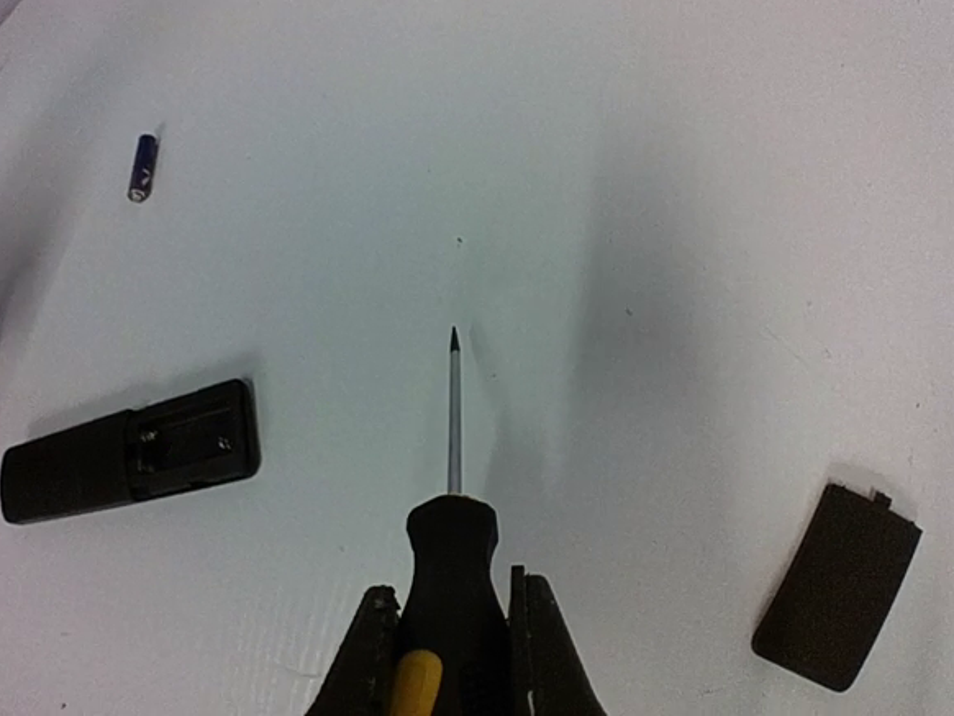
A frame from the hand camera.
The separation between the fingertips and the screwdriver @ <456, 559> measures 0.012 m.
